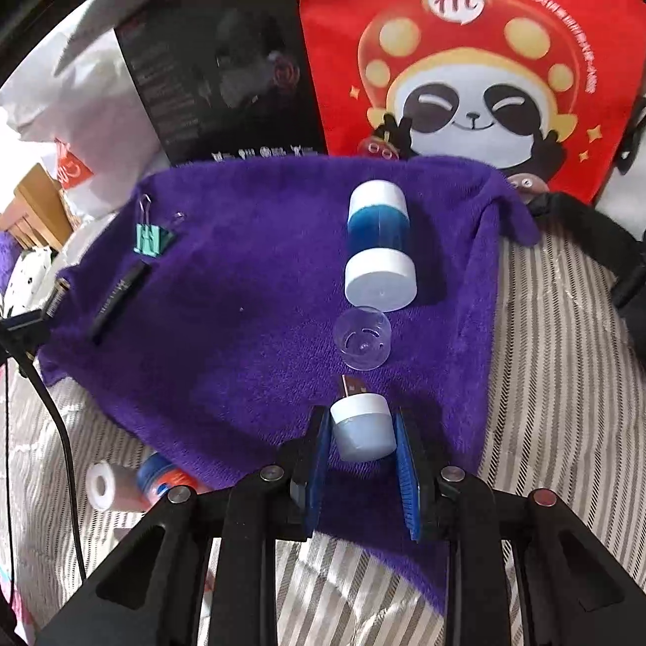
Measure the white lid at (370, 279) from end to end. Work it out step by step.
Physical span ≈ 3.3 cm
Endpoints: (345, 279), (415, 279)
Span in pixels = 415 - 345 = 70 px
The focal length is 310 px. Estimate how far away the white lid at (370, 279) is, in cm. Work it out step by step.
Depth = focal length * physical span / span in pixels = 310 * 3.3 / 70 = 14.6 cm
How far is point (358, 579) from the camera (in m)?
0.11
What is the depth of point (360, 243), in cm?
14.9
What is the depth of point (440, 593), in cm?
8.8
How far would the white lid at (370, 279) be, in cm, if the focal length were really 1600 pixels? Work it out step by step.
Depth = focal length * physical span / span in pixels = 1600 * 3.3 / 70 = 75.4 cm
